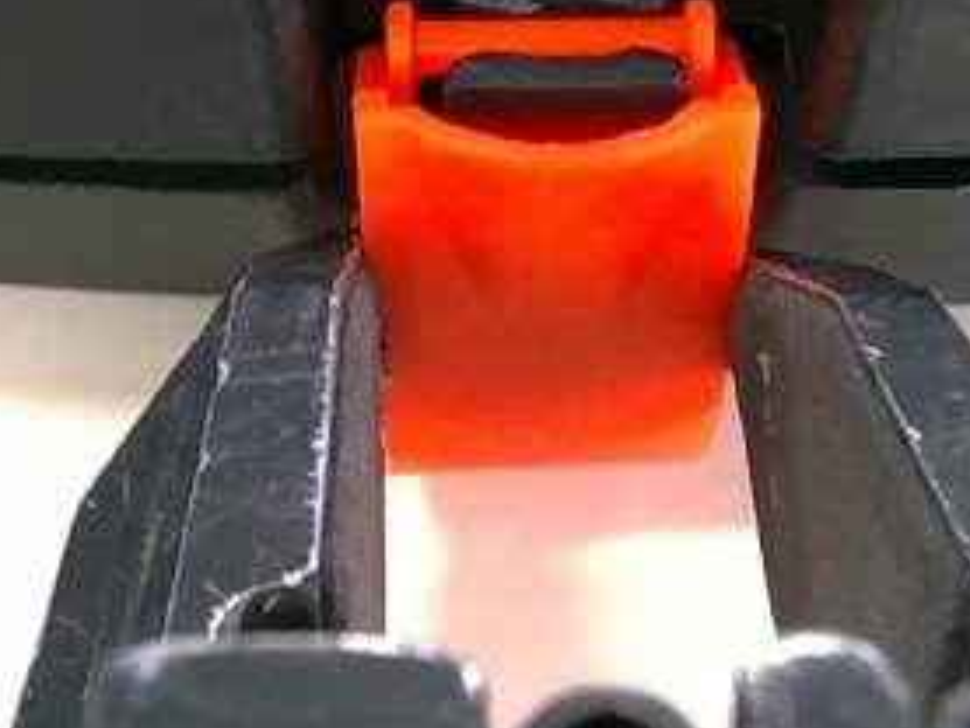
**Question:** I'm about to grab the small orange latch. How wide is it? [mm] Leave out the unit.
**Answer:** 26

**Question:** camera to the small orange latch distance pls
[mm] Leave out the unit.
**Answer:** 95

